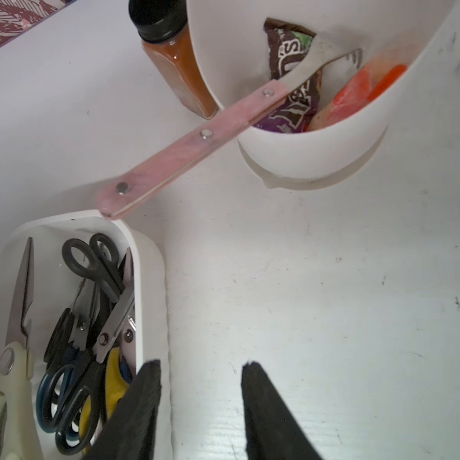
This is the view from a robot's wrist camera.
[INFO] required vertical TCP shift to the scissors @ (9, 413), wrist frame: Down 87 mm
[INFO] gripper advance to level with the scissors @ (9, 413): 36 mm
